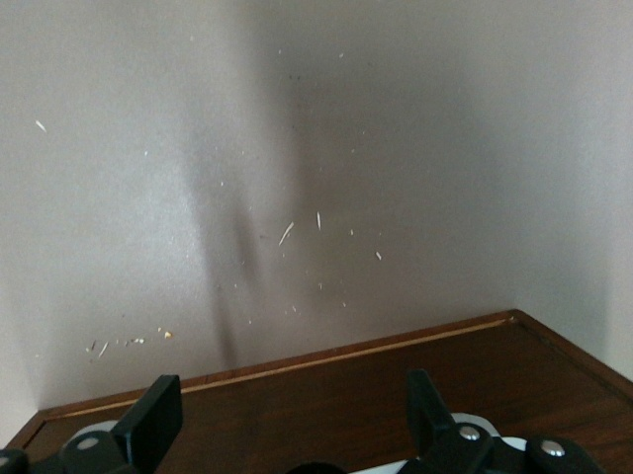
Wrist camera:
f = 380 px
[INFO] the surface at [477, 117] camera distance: 24.9 centimetres
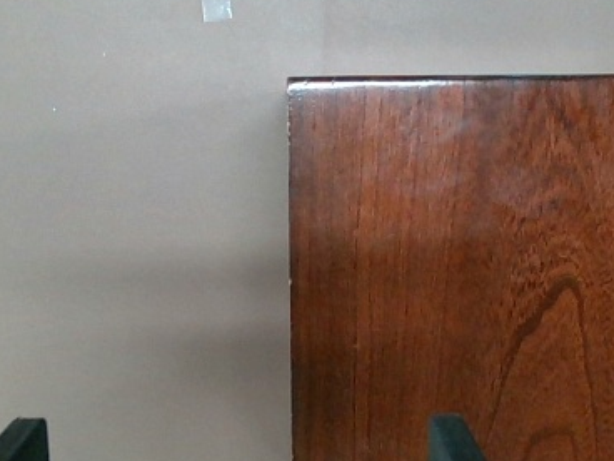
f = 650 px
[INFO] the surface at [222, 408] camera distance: 60.1 centimetres
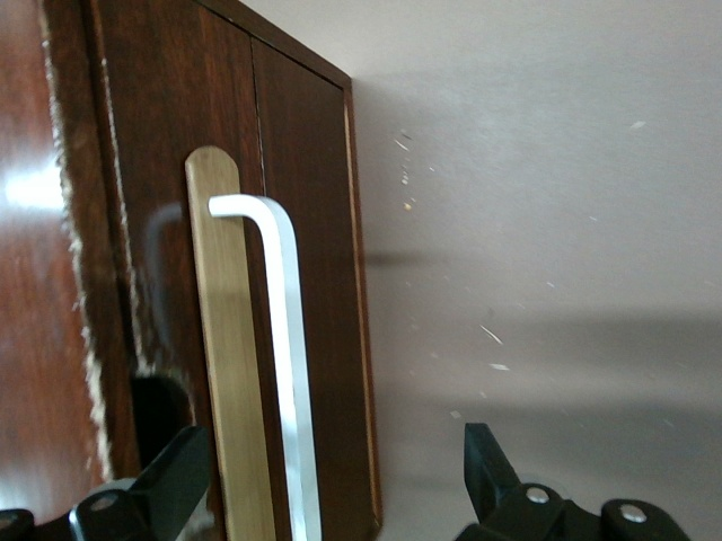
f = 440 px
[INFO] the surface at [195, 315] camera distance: 16.3 centimetres
